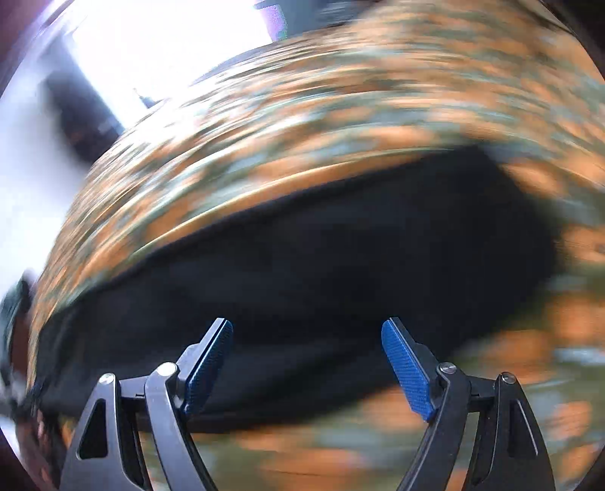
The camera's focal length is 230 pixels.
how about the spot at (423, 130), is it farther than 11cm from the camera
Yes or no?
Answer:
yes
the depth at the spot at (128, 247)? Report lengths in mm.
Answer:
Somewhere near 232mm.
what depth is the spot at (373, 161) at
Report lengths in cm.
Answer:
The depth is 17.7cm.
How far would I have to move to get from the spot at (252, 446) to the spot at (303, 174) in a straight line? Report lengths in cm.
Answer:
20.5cm or so.
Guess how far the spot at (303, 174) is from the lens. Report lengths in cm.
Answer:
It's about 19.2cm away.
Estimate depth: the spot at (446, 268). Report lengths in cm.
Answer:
I'd say 11.8cm.
